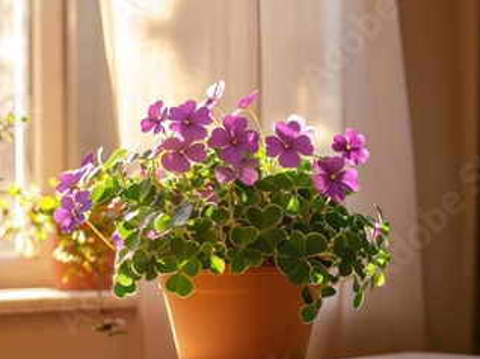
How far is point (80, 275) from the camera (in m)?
2.23
